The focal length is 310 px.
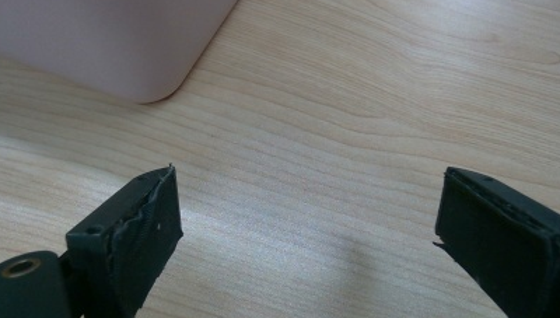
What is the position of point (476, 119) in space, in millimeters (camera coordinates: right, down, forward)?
(106, -21, 163)

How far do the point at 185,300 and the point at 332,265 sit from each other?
0.189ft

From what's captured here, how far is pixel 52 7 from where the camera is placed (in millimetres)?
101

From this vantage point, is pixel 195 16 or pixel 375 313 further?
pixel 195 16

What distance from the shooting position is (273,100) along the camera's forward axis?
15.6cm

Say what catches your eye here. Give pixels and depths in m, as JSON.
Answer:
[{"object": "pink box", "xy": [102, 41], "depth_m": 0.111}]

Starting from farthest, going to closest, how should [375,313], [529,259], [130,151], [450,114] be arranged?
[450,114], [130,151], [375,313], [529,259]

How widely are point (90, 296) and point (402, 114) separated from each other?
0.15 meters

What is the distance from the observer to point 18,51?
0.439 feet

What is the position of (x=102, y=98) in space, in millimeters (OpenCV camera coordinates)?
(-86, -29, 147)

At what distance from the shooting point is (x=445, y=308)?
0.390ft

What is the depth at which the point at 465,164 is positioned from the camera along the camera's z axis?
150mm

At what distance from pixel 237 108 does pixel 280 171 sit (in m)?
0.04

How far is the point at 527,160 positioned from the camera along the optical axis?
155mm

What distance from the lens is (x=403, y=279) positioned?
122 millimetres

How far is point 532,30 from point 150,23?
0.781 ft

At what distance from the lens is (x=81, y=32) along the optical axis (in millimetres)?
108

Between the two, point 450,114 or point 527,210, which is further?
point 450,114
